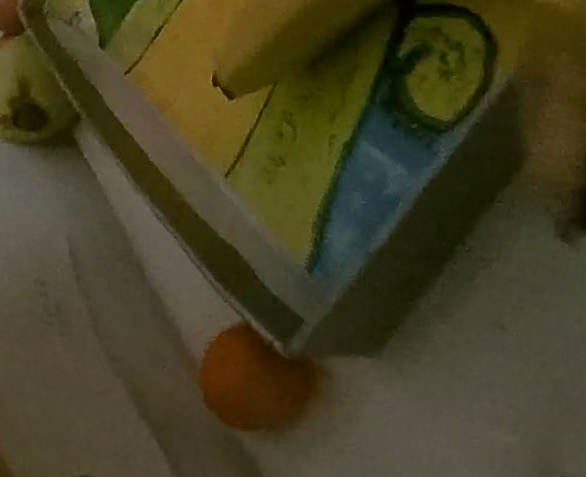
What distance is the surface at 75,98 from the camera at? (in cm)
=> Around 24.4cm.
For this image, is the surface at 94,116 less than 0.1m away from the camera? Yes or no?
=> No.
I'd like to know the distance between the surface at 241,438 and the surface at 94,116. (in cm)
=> Around 12.8cm.
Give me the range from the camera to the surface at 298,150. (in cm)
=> Around 20.9cm.
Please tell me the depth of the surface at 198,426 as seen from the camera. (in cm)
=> Around 20.8cm.
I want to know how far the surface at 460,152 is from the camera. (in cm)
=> Around 14.0cm.
